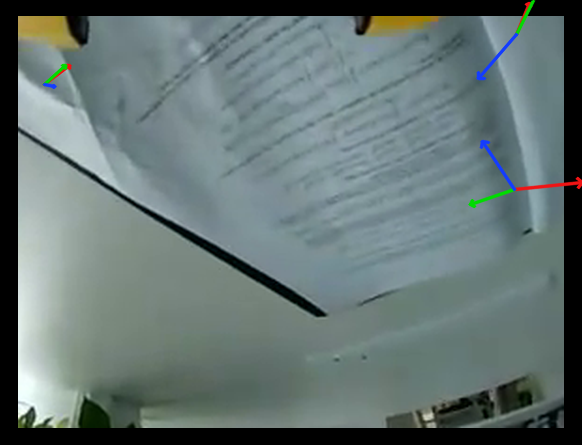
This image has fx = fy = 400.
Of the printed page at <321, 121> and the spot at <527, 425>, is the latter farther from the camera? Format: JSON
{"estimate": true}
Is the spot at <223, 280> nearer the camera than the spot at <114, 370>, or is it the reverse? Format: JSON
{"estimate": "spot at <223, 280>"}
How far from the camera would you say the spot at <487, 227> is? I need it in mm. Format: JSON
{"estimate_mm": 244}
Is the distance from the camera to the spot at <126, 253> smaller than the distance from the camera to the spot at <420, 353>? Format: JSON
{"estimate": true}
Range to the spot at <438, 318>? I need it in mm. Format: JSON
{"estimate_mm": 392}
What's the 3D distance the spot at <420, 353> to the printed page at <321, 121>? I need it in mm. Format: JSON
{"estimate_mm": 419}
